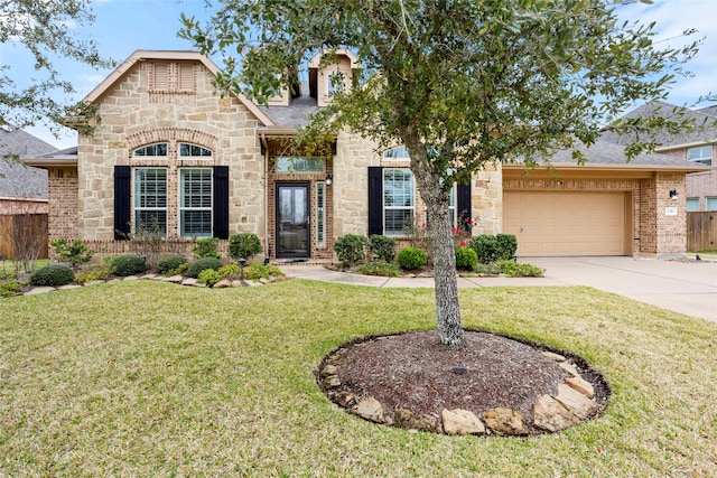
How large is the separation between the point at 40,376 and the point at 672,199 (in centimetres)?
1541

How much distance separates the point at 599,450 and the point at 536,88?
2.60 meters

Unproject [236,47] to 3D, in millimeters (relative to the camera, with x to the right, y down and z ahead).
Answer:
(-806, -1271, 2381)

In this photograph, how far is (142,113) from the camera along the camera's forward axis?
29.0ft

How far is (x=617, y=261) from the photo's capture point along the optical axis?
10680mm

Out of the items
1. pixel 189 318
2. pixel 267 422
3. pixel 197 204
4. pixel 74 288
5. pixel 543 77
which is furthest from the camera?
pixel 197 204

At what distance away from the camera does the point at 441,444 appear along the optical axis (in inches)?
85.4

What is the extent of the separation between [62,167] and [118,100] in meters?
2.54

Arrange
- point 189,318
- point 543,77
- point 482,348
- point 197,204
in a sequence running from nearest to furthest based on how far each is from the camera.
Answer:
1. point 543,77
2. point 482,348
3. point 189,318
4. point 197,204

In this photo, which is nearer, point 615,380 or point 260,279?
point 615,380

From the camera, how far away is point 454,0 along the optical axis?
2211mm

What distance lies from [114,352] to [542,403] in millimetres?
3894

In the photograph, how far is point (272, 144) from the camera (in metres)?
9.59

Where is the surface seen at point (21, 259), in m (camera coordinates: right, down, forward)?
(-7.06, 0.42, 7.52)

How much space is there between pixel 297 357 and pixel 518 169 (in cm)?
966

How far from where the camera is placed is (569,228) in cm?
1180

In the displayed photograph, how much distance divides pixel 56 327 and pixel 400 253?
6255mm

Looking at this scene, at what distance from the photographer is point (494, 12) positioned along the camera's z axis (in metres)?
1.86

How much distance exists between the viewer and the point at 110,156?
8805 millimetres

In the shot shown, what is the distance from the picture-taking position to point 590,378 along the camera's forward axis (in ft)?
10.1

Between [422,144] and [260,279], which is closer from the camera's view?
[422,144]

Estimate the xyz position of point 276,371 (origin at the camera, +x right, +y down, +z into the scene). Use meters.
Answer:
(-0.73, 1.17, 3.17)

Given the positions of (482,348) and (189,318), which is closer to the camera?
(482,348)
